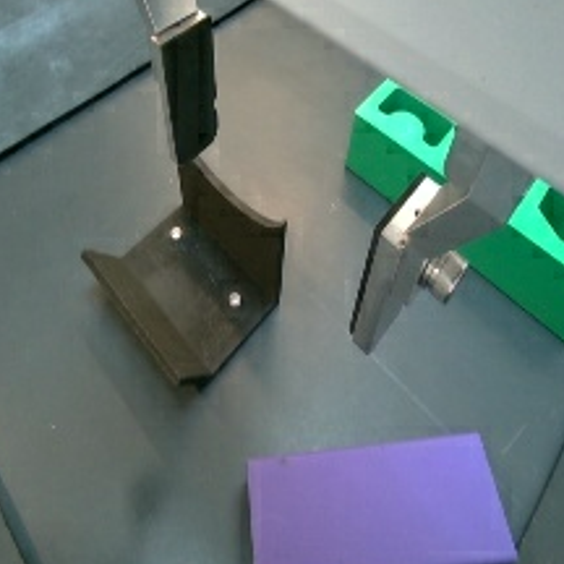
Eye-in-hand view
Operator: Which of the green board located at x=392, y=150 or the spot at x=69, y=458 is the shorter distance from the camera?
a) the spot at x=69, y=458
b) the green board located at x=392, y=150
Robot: a
